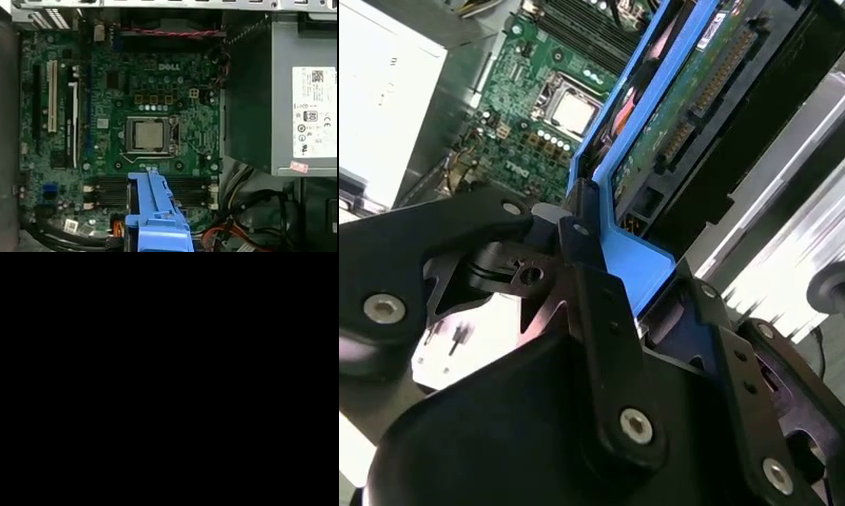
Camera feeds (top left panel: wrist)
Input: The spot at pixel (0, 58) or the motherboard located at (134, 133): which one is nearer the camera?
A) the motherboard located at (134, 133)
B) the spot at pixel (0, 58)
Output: B
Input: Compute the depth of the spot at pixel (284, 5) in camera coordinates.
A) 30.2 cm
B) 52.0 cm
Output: A
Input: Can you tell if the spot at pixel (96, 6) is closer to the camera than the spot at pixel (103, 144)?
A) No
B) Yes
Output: B
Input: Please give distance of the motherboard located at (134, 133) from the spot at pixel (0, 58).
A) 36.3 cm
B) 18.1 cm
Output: B
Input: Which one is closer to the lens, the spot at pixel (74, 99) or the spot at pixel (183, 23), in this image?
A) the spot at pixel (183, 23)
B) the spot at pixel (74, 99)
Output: A
